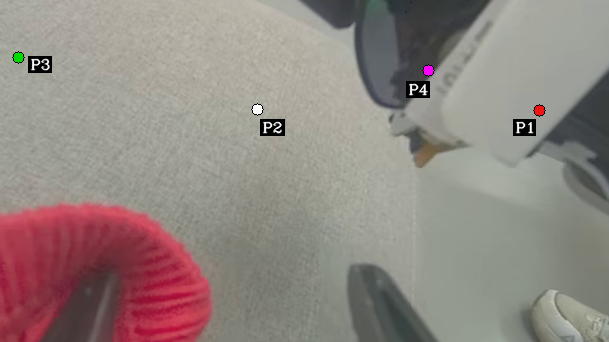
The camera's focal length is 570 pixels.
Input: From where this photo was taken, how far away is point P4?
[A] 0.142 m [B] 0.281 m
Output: [A] 0.142 m
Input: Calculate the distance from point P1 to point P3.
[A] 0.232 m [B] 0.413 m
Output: [A] 0.232 m
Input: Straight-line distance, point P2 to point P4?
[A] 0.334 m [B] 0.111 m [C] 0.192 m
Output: [C] 0.192 m
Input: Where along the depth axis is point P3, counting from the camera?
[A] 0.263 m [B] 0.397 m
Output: [A] 0.263 m
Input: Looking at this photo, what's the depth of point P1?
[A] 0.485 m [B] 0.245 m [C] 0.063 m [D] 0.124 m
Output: [D] 0.124 m
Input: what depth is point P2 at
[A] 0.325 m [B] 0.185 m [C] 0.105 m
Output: [A] 0.325 m
